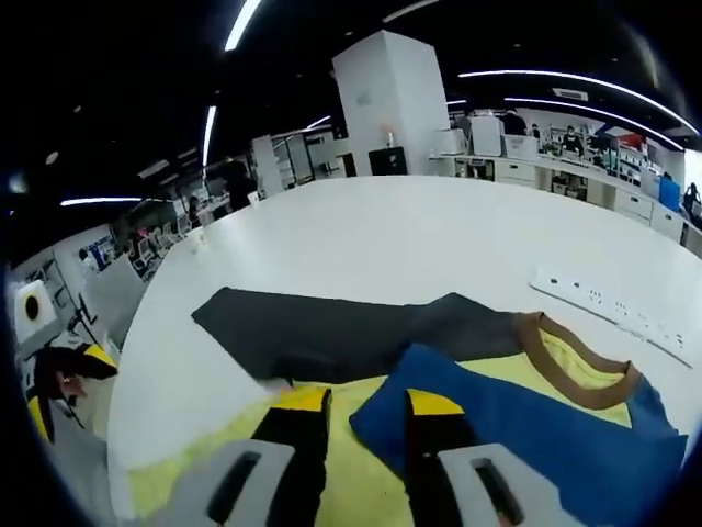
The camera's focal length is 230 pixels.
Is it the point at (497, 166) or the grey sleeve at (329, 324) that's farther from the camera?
the point at (497, 166)
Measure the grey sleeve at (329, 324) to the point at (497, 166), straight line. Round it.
approximately 83 in
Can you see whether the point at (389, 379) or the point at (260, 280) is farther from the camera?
the point at (260, 280)
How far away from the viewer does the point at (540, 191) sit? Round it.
approximately 22 in
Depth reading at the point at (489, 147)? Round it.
approximately 64 in
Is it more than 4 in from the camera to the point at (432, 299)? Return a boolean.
true
